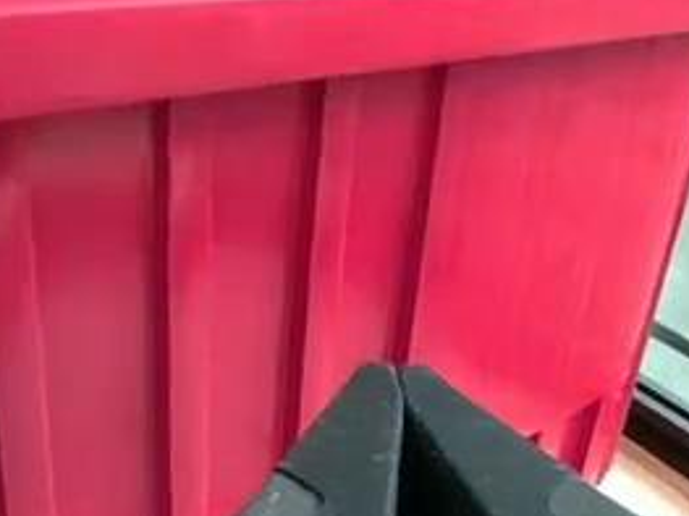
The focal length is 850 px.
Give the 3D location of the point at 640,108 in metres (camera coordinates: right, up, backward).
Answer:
(0.066, 0.033, -0.192)

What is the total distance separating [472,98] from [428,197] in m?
0.02

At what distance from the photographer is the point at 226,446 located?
15.0 centimetres

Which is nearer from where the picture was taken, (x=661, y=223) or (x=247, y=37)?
(x=247, y=37)

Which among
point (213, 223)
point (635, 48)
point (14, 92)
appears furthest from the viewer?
point (635, 48)

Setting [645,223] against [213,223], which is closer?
[213,223]

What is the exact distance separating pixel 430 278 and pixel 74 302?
7.2 cm

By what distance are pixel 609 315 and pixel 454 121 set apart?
93 mm

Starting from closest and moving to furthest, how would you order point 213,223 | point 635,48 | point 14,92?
point 14,92, point 213,223, point 635,48

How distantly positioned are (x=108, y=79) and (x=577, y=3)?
8.5 cm

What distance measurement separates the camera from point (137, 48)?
9.8 centimetres

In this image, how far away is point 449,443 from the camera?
8.2 cm

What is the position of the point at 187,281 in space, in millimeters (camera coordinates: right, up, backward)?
(-24, -4, -128)

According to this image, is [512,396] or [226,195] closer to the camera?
[226,195]

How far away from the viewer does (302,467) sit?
0.251ft

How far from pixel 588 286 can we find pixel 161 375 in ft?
0.38

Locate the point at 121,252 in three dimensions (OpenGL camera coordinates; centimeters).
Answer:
(-3.2, 0.1, -12.0)

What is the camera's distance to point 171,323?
129mm

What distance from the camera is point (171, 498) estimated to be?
14.4 cm

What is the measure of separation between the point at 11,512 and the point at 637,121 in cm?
15.0

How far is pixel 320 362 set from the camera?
156 millimetres

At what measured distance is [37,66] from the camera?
9.1 cm

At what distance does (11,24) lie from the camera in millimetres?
87
